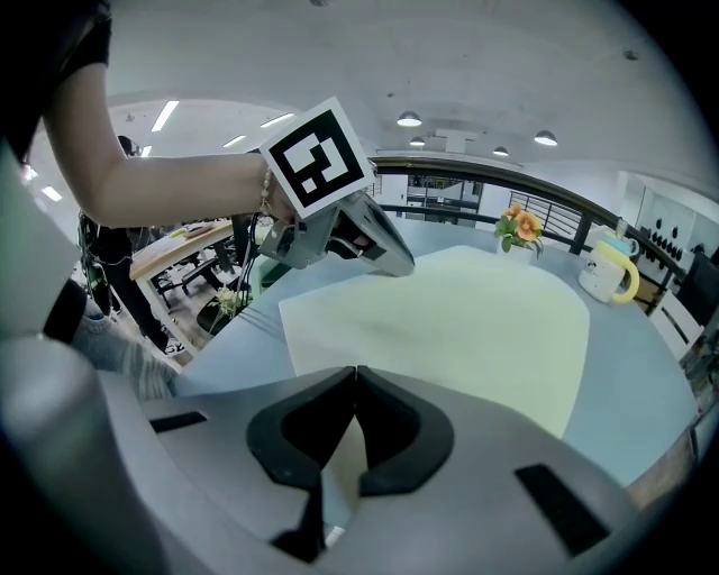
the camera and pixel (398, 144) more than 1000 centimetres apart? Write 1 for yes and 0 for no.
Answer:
0
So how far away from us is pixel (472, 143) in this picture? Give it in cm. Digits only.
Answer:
390.8
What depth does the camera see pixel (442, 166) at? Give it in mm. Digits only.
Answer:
599
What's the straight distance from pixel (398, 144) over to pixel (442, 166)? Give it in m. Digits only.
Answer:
6.178
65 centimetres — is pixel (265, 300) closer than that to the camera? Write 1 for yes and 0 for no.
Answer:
1
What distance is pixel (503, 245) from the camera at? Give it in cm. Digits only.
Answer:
29.3
